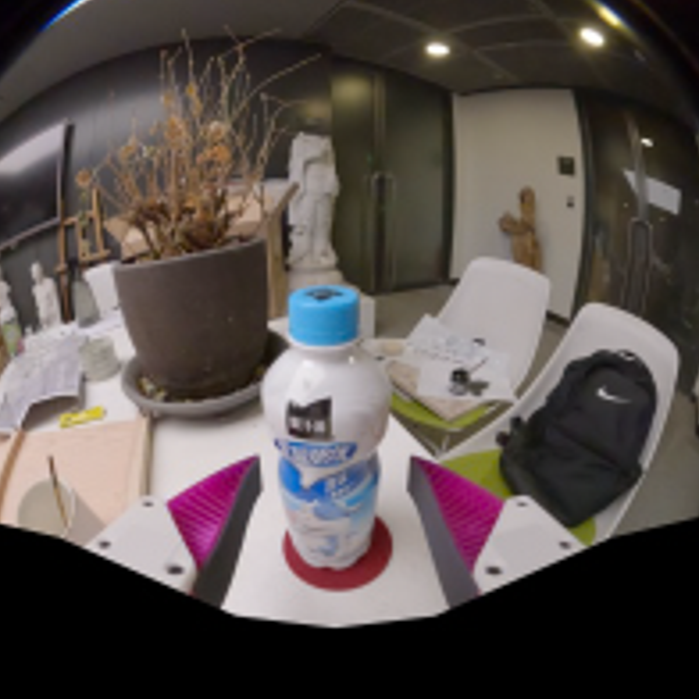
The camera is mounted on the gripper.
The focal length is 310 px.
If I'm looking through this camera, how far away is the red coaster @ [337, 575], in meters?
0.193 meters
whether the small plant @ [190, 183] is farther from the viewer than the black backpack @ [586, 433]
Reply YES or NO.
NO
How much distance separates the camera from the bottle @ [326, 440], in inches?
4.7 inches
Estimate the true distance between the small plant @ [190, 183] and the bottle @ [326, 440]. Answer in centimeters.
41.4 centimeters
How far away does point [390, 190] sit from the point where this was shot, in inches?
118.4 inches
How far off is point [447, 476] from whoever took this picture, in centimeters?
12.5 centimeters
